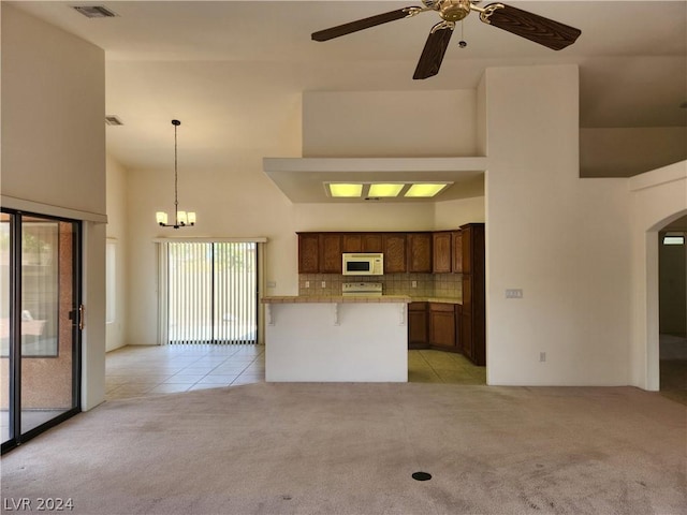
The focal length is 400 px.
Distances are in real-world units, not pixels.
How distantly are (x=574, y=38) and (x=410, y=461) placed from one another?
3.09m

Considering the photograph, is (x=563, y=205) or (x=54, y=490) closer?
(x=54, y=490)

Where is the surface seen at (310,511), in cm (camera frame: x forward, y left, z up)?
(247, 20, -156)

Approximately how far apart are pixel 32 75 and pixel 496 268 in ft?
17.2

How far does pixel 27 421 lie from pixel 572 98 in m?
6.86

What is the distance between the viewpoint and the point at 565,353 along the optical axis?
5023 mm

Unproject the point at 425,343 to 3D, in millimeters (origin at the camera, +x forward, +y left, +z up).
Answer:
(7512, -1530, -1610)

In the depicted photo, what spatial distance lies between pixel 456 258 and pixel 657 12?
4.18 metres

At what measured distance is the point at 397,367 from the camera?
5234 millimetres

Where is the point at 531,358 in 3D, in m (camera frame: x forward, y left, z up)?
(5.04, -2.36, -1.27)

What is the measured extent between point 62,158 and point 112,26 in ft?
4.73

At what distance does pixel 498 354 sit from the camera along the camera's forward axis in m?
5.04

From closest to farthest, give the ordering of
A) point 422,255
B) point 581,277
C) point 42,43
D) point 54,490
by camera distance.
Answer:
point 54,490 < point 42,43 < point 581,277 < point 422,255

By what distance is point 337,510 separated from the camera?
2.48 m

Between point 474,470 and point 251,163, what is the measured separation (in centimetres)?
666

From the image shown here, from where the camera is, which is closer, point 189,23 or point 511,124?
point 189,23

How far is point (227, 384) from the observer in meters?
5.23

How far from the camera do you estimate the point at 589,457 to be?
10.3 ft

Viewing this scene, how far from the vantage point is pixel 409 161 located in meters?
5.12

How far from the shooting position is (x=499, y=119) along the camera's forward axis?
5.09 m

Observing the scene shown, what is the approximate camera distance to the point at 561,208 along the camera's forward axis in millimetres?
5043

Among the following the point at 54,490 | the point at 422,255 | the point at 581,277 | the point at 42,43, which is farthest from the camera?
the point at 422,255

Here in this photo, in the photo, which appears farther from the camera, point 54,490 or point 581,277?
point 581,277
